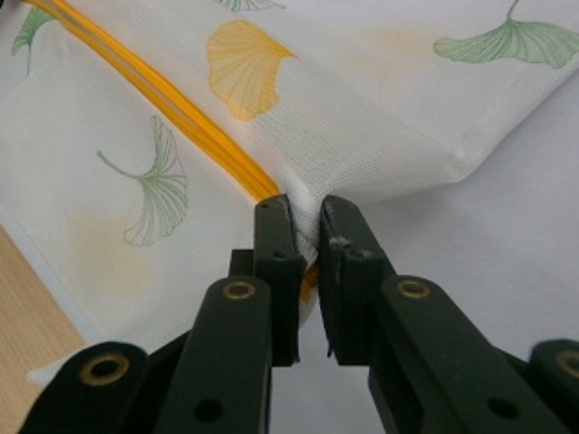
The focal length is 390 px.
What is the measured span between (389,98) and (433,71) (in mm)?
24

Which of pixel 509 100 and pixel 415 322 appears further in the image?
pixel 509 100

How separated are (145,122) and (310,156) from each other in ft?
0.35

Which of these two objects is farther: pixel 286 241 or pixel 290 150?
pixel 290 150

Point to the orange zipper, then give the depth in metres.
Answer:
(169, 100), 0.164 metres

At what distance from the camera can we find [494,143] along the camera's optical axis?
0.16 meters

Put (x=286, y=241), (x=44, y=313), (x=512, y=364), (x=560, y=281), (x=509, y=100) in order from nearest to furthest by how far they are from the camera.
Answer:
1. (x=512, y=364)
2. (x=286, y=241)
3. (x=560, y=281)
4. (x=509, y=100)
5. (x=44, y=313)

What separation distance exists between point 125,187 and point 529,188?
0.578 feet

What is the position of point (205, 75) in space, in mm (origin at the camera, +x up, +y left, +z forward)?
(56, 33, 154)

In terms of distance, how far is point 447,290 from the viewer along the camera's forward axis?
0.15 metres

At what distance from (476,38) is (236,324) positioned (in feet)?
0.60

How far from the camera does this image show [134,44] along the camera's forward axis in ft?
0.57

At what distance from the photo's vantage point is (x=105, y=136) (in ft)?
0.66

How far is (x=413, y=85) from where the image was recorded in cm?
18.0

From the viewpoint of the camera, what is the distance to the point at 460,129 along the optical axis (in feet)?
0.54

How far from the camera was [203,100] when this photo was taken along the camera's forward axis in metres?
0.15

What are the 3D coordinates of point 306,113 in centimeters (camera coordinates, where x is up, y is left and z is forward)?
(3.5, -0.6, 13.3)

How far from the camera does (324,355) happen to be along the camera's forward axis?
0.15 m
